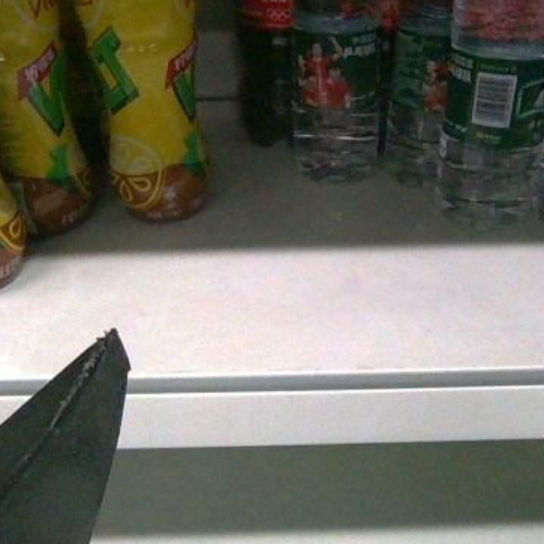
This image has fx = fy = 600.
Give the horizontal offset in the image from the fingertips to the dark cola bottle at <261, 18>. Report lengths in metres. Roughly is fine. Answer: Approximately 0.05 metres to the left.
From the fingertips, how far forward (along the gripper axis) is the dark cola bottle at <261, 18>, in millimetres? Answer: Approximately 398 millimetres.
